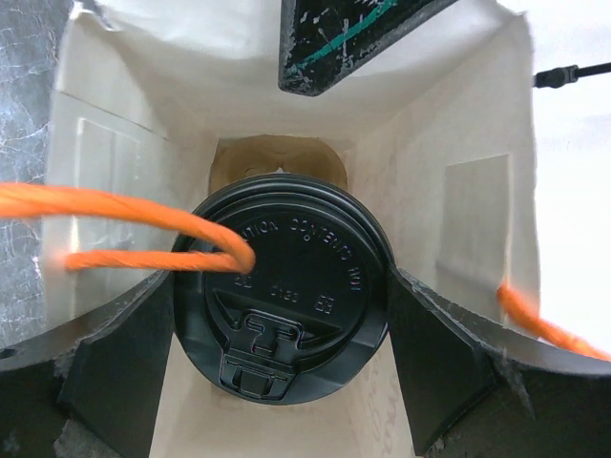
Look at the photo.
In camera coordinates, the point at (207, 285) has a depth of 14.4 cm.
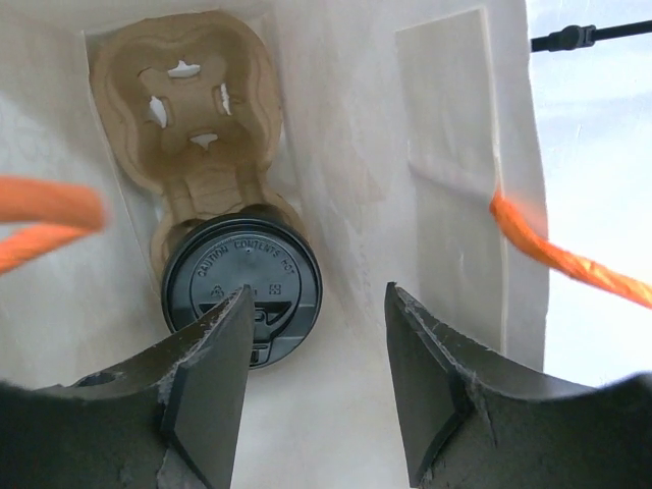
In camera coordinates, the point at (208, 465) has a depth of 8.9 cm.
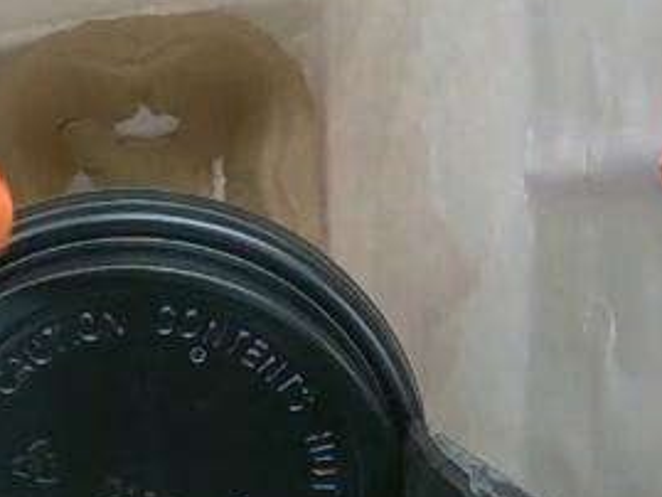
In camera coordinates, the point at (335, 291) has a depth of 14.3 cm.
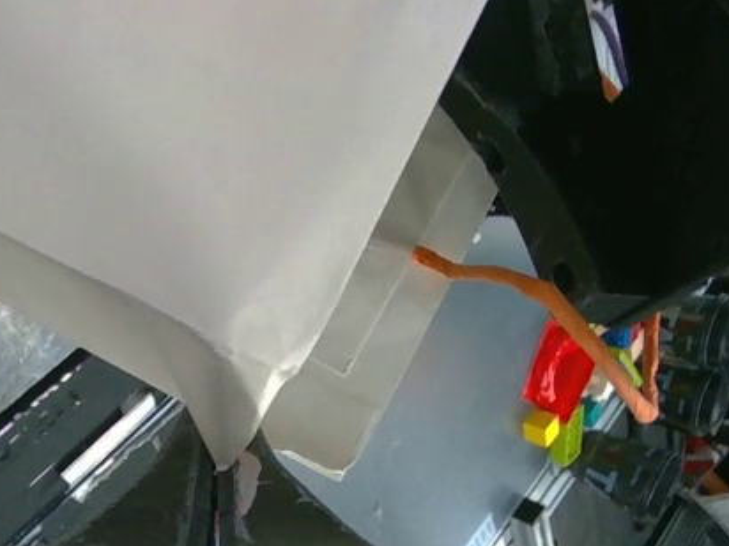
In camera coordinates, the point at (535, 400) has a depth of 82.9 cm.
